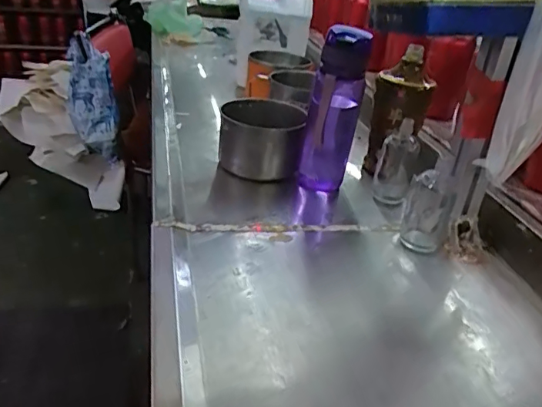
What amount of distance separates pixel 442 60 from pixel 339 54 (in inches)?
18.21

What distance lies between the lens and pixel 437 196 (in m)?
0.64

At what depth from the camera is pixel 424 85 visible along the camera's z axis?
76.2 cm

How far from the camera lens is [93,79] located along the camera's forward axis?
3.651ft

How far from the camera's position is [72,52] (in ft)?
3.95

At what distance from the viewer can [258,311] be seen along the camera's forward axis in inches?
20.06

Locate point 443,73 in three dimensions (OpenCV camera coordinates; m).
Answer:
(0.342, -0.258, 1.004)

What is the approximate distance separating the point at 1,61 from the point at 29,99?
101.2cm

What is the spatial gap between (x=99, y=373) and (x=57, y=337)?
10.5cm

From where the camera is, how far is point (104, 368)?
0.94 metres

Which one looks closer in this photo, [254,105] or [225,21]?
[254,105]

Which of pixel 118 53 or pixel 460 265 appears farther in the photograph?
pixel 118 53

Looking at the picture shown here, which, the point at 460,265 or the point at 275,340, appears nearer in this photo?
the point at 275,340

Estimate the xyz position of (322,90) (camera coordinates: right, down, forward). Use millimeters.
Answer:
(70, -152, 674)

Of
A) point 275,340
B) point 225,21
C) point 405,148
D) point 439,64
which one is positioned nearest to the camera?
point 275,340

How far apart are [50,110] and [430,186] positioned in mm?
1358

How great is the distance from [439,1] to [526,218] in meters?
0.33

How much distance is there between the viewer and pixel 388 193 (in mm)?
756

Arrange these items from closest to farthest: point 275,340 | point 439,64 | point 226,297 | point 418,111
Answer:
point 275,340 → point 226,297 → point 418,111 → point 439,64

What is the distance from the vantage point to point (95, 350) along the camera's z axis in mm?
946

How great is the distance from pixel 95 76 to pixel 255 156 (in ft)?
1.87

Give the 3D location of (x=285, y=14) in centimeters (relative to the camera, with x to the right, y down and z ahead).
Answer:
(2.9, -38.6, 102.2)

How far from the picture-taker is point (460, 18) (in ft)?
1.60
